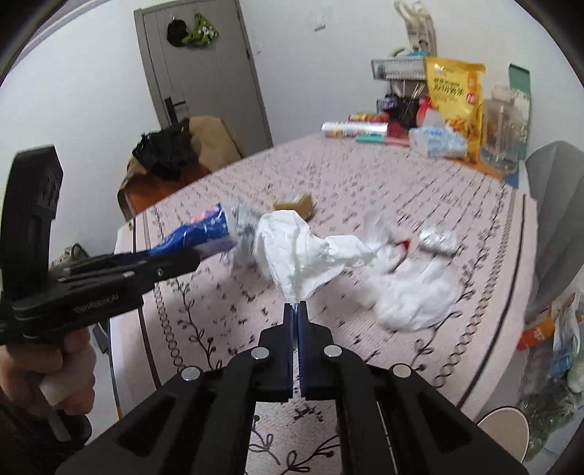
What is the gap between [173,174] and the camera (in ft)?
2.39

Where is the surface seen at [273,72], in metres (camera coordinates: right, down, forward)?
(-0.146, -1.377, 1.335)

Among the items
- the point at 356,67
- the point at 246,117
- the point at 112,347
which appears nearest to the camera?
the point at 112,347

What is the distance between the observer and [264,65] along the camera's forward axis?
134.9cm

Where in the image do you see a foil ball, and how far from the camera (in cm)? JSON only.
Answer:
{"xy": [438, 238], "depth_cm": 20.5}

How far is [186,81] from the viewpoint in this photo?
3.921 feet

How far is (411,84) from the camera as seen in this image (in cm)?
59.5

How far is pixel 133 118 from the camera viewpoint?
3.576 ft

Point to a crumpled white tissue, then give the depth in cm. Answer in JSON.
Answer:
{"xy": [303, 252], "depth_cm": 12.7}

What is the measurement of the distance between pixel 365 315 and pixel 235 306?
0.13m

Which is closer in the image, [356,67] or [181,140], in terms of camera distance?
[181,140]

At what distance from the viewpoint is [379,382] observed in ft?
0.22

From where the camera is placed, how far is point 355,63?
83.6cm

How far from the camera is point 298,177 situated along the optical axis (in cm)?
42.3

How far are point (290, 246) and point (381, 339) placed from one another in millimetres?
112

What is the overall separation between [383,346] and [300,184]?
12.53 inches

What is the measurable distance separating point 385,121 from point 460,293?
0.59m

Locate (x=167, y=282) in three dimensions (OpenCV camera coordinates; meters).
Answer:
(-0.165, 0.043, 0.263)

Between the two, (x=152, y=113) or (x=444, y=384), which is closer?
(x=444, y=384)
